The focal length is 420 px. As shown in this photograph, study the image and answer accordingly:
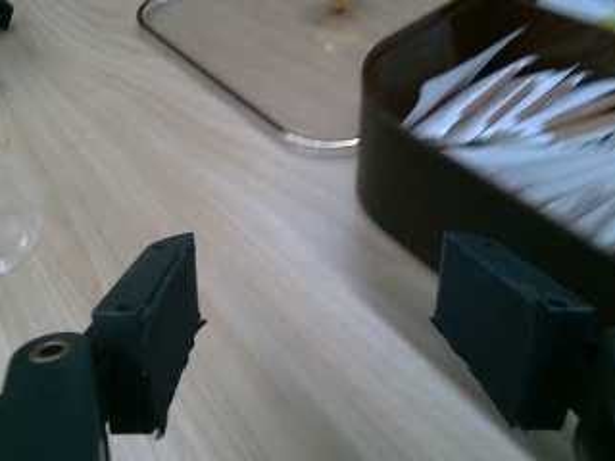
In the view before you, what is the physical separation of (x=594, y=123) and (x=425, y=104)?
65 millimetres

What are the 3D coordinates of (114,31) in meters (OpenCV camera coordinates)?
(-0.156, -0.161, 0.326)

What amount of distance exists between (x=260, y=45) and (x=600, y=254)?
0.255 metres

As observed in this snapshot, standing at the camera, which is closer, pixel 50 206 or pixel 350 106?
pixel 50 206

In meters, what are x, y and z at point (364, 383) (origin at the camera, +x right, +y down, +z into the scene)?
(0.021, 0.056, 0.156)

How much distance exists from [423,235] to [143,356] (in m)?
0.129

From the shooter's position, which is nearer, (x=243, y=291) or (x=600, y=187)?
(x=600, y=187)

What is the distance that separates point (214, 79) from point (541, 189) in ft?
0.676

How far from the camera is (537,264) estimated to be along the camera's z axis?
134mm

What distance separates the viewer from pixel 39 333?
0.172 meters

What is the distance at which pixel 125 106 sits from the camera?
0.867 feet

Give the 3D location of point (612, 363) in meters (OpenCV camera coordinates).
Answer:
(0.044, 0.019, 0.063)

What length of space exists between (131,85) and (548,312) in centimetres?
28.7

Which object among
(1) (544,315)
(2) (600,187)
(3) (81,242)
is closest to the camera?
(1) (544,315)

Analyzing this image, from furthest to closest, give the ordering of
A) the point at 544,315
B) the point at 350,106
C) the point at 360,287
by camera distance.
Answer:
the point at 350,106
the point at 360,287
the point at 544,315

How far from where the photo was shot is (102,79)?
28.6cm

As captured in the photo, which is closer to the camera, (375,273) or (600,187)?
(600,187)

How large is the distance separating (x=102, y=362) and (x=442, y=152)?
4.61 inches

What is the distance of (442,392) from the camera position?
15.3 centimetres

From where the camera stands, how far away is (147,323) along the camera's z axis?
0.066 m

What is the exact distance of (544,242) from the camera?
0.128 metres

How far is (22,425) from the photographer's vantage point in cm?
4.9

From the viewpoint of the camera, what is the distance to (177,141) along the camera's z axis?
0.790 feet
